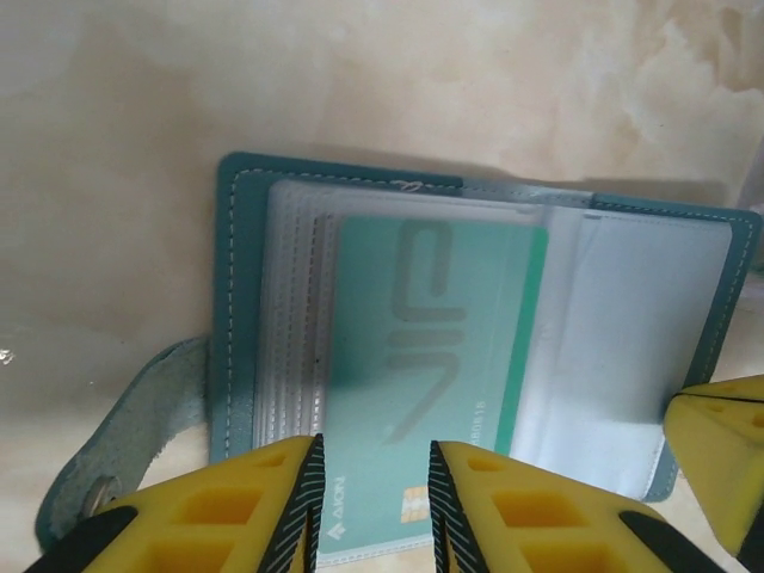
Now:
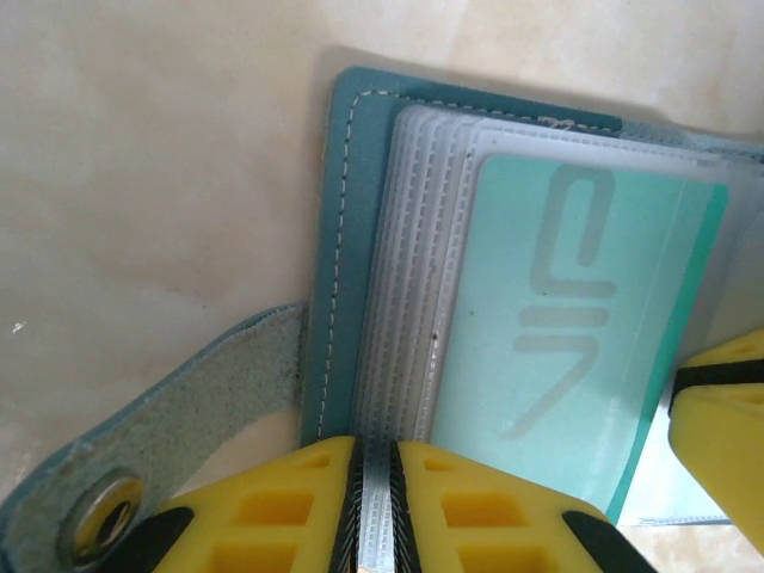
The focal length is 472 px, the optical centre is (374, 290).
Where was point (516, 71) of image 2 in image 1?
[372, 144]
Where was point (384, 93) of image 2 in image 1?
[260, 170]
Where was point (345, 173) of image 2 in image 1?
[232, 233]
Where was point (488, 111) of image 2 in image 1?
[349, 179]
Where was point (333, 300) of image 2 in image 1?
[230, 333]
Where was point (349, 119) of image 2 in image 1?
[231, 192]
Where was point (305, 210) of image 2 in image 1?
[202, 262]
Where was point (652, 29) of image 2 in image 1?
[486, 106]
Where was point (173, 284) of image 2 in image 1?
[95, 325]
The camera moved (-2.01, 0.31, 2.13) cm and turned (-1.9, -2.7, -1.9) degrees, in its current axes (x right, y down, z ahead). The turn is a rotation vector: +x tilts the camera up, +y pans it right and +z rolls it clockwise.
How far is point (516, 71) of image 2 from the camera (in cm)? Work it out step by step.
Same point in image 1: (372, 144)
Lens distortion: small
With the camera's turn undone = (372, 144) rotated by (1.9, 2.7, 1.9) degrees = (400, 127)
Parallax in x = 400 - 516 = -116 px
Pixels from centre = 400 - 374 = 26 px
Depth = (focal length · move right - pixels from centre · move ahead) / parallax = (472 · (-2.01) - 26 · 2.13) / (-116) = (-948.72 - 55.38) / (-116) = -1004.1 / (-116) = 8.7 cm
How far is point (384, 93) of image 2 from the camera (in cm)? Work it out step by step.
Same point in image 1: (260, 170)
Lens distortion: small
With the camera's turn undone = (260, 170) rotated by (1.9, 2.7, 1.9) degrees = (287, 151)
Parallax in x = 287 - 384 = -97 px
Pixels from centre = 287 - 374 = -87 px
Depth = (focal length · move right - pixels from centre · move ahead) / parallax = (472 · (-2.01) - (-87) · 2.13) / (-97) = (-948.72 - (-185.31)) / (-97) = -763.41 / (-97) = 7.9 cm
